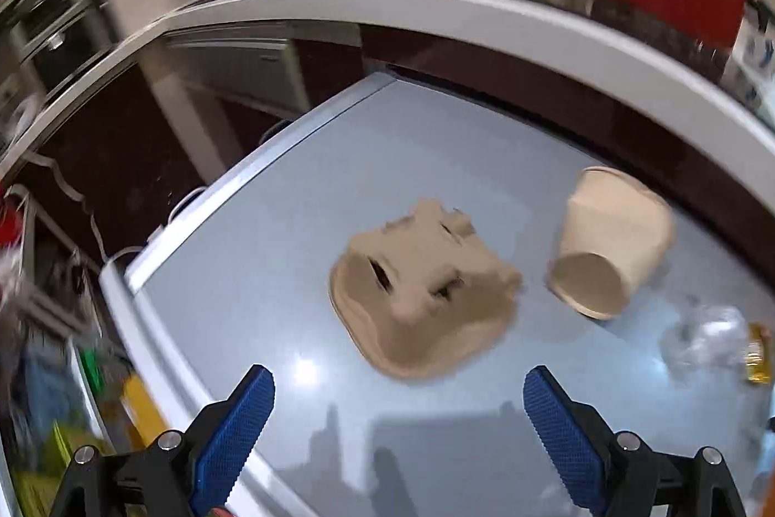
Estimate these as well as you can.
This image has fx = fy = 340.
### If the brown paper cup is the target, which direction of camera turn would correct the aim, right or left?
right

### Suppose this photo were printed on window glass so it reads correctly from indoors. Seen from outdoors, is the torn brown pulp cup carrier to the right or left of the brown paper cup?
right

